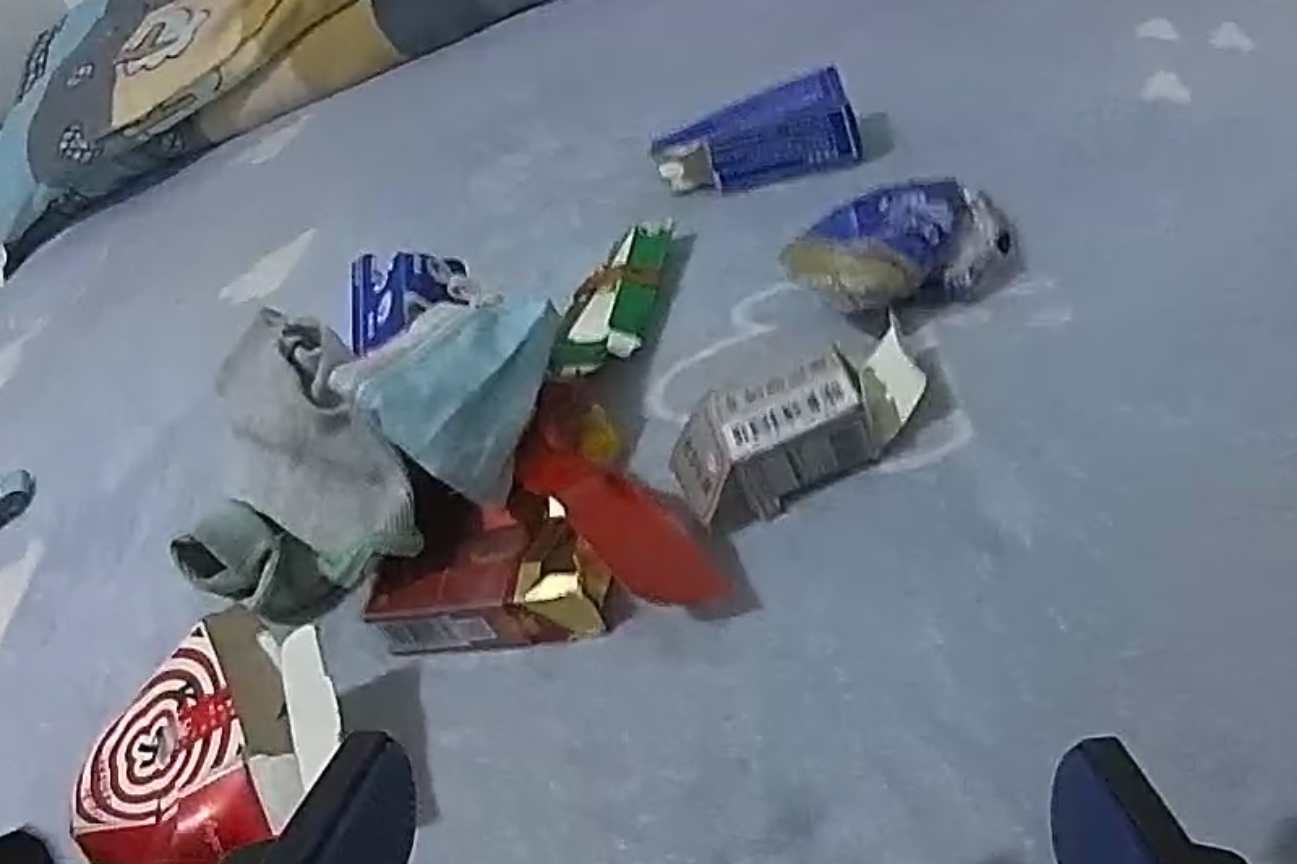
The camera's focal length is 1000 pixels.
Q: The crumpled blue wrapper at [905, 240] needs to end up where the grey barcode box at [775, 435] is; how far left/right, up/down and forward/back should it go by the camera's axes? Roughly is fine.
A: left by 5cm, down by 7cm, back by 5cm
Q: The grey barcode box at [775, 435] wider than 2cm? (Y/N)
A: Y
